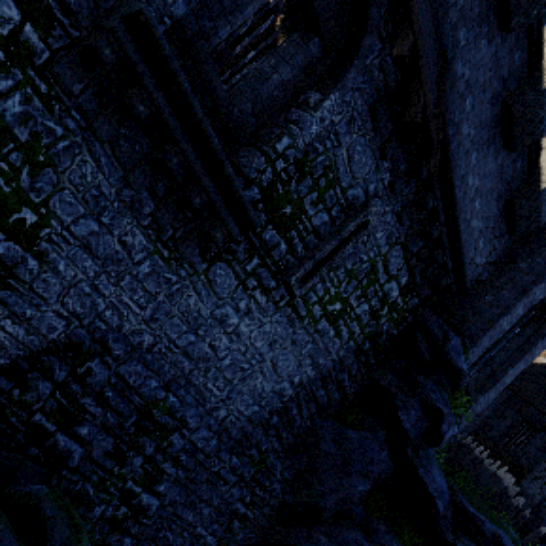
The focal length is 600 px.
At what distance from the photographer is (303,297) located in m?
13.2

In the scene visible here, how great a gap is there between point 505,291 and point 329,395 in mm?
7116

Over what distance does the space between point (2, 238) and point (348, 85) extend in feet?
20.7

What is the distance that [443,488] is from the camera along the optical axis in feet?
60.4

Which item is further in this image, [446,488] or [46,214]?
[446,488]

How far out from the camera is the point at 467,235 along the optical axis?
606 inches

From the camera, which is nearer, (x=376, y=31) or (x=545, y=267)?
(x=376, y=31)

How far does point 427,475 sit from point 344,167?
10560mm

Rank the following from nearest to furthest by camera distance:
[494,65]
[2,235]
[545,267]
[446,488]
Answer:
[2,235] < [494,65] < [446,488] < [545,267]

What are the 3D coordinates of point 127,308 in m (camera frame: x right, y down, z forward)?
(-2.52, 0.63, 10.12)

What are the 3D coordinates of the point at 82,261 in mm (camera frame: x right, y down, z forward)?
(-2969, -165, 9049)

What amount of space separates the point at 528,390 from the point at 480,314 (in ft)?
40.6

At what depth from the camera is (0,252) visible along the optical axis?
319 inches

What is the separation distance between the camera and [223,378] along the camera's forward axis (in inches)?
506

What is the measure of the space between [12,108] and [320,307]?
825 centimetres

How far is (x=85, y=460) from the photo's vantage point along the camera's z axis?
10611 mm

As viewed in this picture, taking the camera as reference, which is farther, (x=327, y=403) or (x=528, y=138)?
(x=327, y=403)

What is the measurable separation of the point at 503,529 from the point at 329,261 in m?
12.2

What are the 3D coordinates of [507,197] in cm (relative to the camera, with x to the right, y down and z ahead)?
(552, -177, 1558)

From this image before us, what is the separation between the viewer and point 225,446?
14.0 m

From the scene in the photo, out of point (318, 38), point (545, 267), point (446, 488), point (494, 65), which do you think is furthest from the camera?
point (545, 267)

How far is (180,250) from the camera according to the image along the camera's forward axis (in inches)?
389

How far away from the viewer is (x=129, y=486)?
38.2 feet
